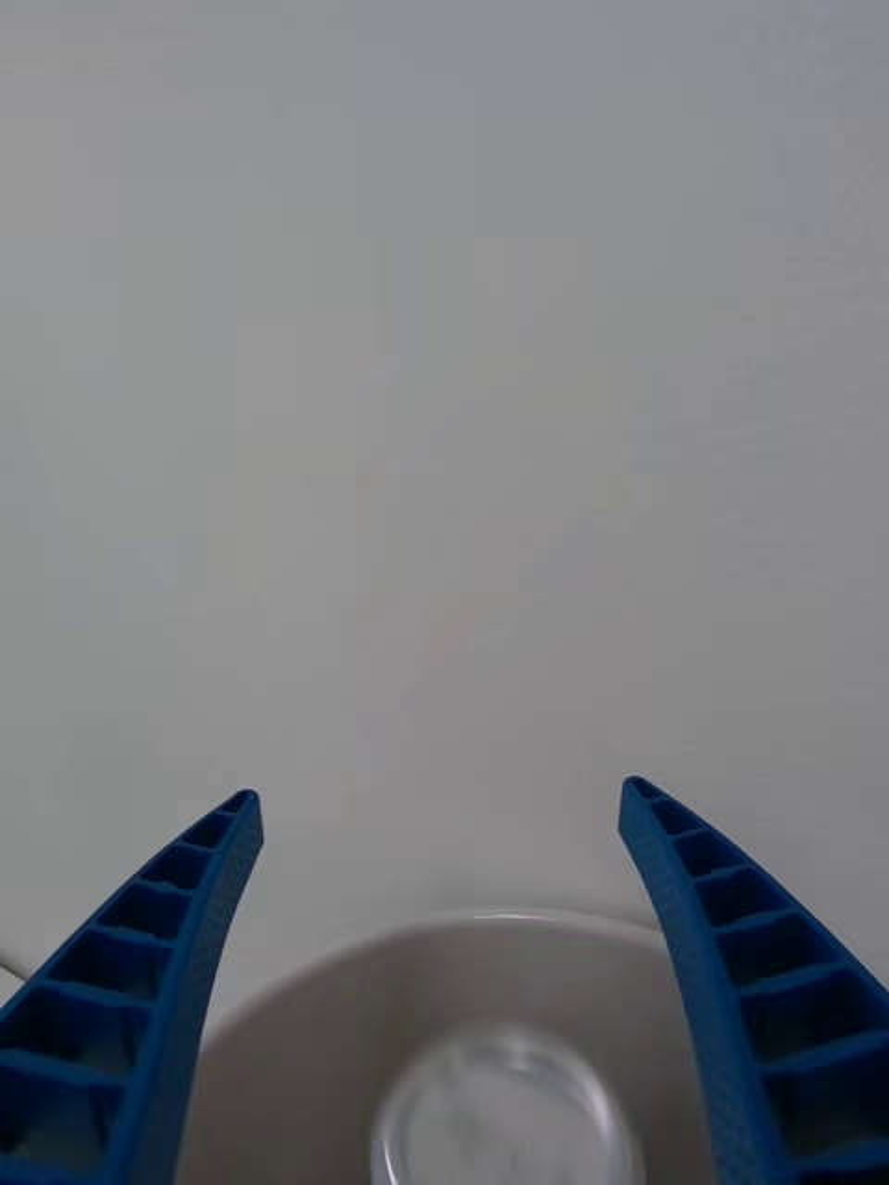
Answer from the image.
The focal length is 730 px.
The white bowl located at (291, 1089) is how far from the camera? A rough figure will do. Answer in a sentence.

I'd say 21 cm.

